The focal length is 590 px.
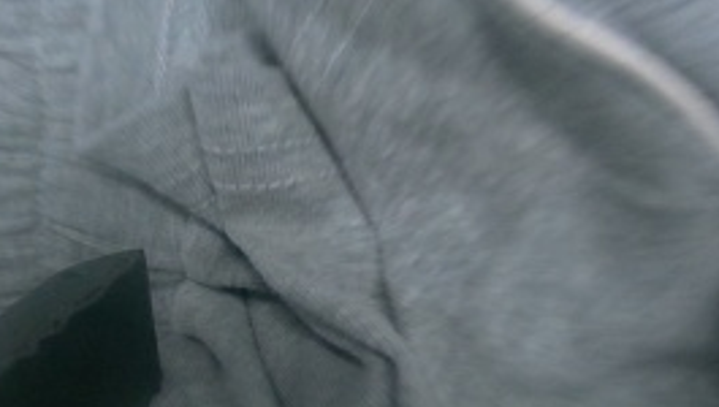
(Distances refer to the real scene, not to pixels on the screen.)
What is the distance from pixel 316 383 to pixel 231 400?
0.051ft

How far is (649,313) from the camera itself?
0.088 m

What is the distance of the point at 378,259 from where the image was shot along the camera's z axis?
3.82 inches

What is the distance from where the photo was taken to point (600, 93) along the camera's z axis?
3.47 inches

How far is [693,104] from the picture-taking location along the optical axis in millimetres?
85

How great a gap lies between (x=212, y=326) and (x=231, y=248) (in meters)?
0.014

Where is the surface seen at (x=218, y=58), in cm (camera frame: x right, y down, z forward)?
(-2.4, -2.5, 10.6)

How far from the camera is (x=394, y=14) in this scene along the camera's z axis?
0.097 m

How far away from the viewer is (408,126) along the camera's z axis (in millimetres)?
97

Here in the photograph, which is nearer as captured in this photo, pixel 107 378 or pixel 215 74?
pixel 107 378

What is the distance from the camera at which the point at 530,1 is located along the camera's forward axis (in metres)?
0.091

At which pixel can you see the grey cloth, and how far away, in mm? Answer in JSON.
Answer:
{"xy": [457, 245], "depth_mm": 94}

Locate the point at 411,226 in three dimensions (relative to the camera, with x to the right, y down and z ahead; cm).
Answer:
(0.9, 0.4, 9.6)

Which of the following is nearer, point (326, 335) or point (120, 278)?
point (120, 278)

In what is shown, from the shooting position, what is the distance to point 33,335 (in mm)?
66

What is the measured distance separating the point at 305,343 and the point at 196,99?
0.152 ft

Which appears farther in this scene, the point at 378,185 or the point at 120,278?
the point at 378,185
